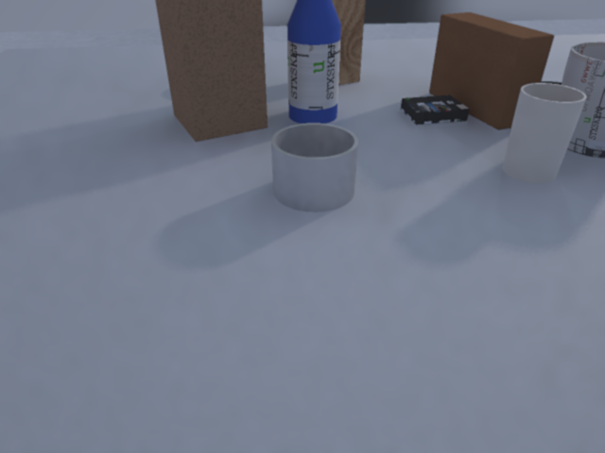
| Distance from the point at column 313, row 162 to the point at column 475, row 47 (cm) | 24.7 |
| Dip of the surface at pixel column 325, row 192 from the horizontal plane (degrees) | 90 |
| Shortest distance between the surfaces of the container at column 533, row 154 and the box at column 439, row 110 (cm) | 8.6 |
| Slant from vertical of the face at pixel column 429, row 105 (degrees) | 90 |
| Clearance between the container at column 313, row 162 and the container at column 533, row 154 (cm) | 12.1 |
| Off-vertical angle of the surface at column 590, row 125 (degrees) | 10 |
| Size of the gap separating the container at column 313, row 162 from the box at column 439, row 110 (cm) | 12.9 |
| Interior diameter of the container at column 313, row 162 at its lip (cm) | 5.4 |
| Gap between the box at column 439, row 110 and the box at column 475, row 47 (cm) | 0.5 |
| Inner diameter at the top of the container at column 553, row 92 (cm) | 3.9 |
